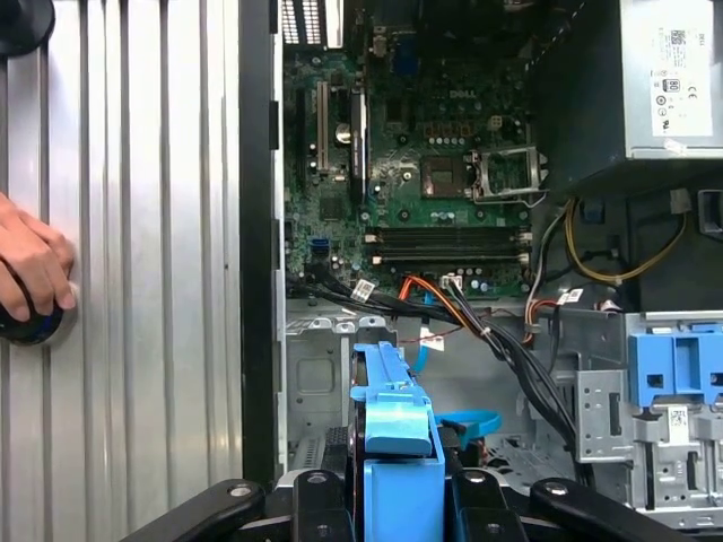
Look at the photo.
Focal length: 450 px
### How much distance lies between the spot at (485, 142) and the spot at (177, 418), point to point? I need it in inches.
16.0 inches

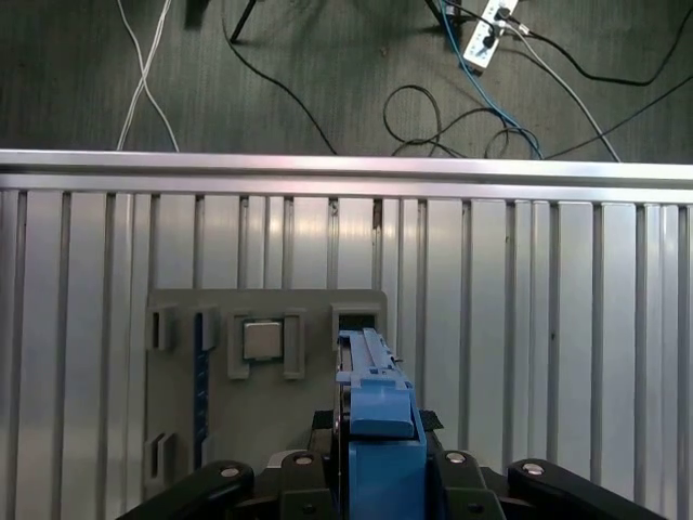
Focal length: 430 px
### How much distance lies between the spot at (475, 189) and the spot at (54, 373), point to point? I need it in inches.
16.2 inches

